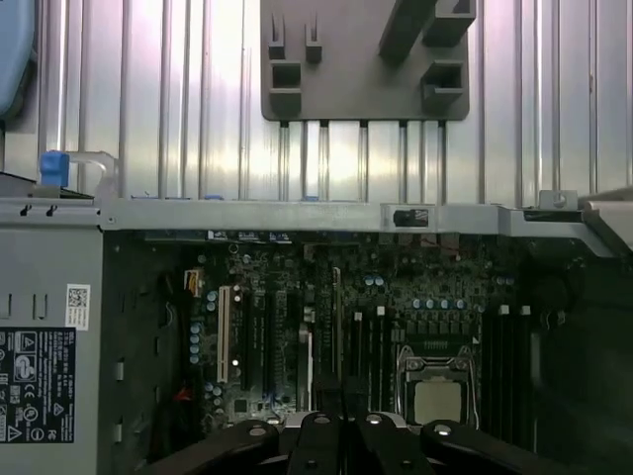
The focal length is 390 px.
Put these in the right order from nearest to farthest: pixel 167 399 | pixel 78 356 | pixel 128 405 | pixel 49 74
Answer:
pixel 78 356 → pixel 128 405 → pixel 167 399 → pixel 49 74

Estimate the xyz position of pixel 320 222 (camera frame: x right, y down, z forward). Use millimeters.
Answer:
(3, -12, 218)

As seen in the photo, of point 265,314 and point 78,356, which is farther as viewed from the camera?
point 265,314

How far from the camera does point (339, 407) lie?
0.443 ft

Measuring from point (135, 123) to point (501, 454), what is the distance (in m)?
0.404

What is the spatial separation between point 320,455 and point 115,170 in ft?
0.743

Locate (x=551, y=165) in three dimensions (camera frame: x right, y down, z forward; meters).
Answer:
(0.242, -0.079, 0.397)

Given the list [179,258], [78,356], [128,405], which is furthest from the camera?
[179,258]

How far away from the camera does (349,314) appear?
0.367m

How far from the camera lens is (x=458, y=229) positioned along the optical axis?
0.221 meters

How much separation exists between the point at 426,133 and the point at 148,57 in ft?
0.946

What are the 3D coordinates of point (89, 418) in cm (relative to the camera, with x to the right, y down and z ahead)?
(-12.6, 9.8, 21.7)

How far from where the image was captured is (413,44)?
366 mm

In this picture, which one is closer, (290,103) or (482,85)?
(290,103)

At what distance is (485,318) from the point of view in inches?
14.58

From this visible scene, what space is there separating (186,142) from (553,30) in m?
0.394

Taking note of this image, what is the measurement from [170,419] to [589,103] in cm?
49.5

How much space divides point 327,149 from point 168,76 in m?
0.175

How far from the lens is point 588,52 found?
1.318 ft

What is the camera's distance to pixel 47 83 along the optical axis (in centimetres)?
38.4

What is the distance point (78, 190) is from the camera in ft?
1.248

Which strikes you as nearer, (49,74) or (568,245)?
(568,245)

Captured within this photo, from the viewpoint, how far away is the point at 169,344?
33.2 cm
